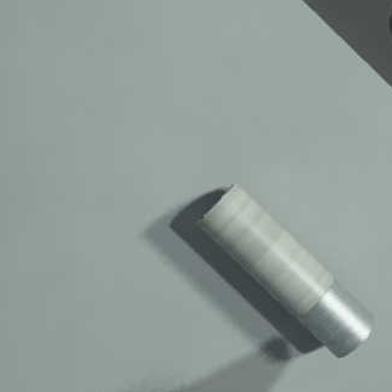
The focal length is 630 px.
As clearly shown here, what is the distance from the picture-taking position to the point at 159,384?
0.183m

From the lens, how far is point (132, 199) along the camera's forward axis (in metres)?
0.174

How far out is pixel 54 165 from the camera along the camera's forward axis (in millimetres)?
177

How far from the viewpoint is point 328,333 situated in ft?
0.509

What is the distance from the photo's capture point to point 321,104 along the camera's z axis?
0.159 meters

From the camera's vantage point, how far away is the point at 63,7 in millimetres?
168

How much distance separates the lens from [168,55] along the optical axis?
6.49 inches
